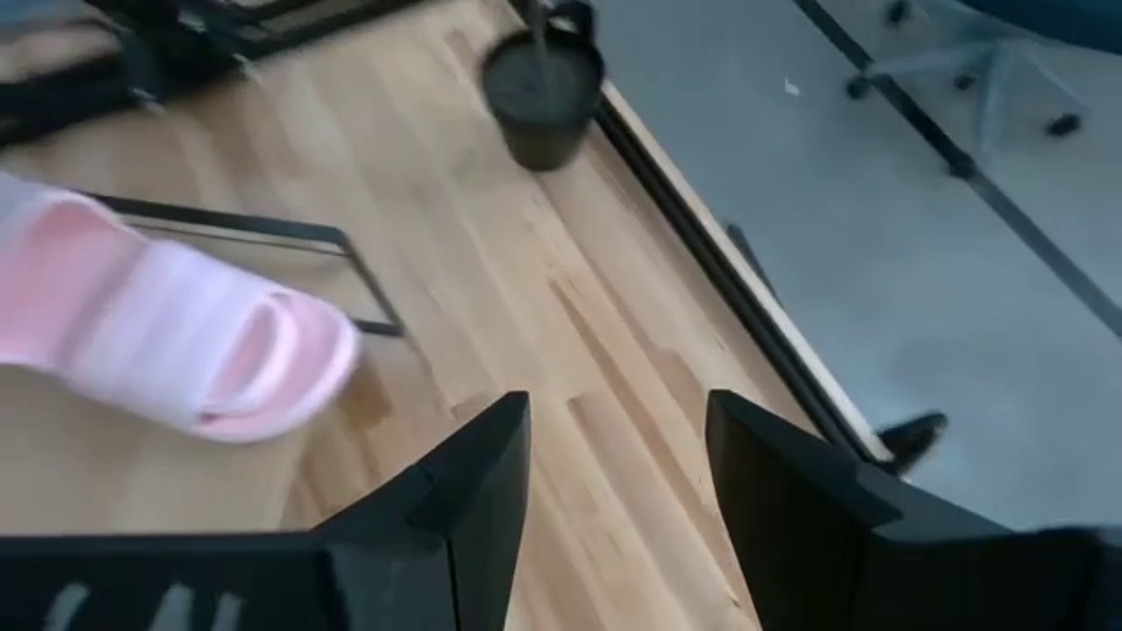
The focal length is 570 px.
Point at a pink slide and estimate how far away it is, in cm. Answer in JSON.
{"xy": [167, 333], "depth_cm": 30.6}
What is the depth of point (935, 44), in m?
1.951
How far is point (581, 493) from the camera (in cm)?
48.3
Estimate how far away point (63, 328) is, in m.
0.306
